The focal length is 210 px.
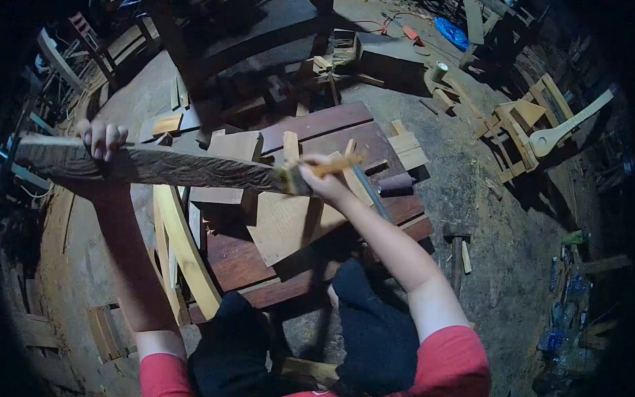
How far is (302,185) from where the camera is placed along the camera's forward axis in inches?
15.65

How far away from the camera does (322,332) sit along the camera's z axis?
0.565 m

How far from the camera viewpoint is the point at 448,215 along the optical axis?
2.268ft

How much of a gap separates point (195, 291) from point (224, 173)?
37.2cm

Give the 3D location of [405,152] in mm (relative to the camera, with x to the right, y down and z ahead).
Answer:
(316, -166, 697)

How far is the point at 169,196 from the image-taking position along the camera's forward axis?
1.656 feet

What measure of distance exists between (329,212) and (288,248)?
13.1cm

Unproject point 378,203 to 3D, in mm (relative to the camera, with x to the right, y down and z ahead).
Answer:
(176, 13, 590)

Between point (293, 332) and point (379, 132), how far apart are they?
716 mm

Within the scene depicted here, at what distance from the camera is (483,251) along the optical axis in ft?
2.149

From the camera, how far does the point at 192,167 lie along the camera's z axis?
22.7cm

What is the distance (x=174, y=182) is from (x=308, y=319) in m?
0.568

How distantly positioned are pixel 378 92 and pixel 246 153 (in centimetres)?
65.4

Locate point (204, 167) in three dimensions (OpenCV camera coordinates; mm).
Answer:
(-146, -41, 244)

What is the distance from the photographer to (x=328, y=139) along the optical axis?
660mm

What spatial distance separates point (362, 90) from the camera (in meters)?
0.828

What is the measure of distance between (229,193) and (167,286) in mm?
362

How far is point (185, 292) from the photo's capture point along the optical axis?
506 millimetres
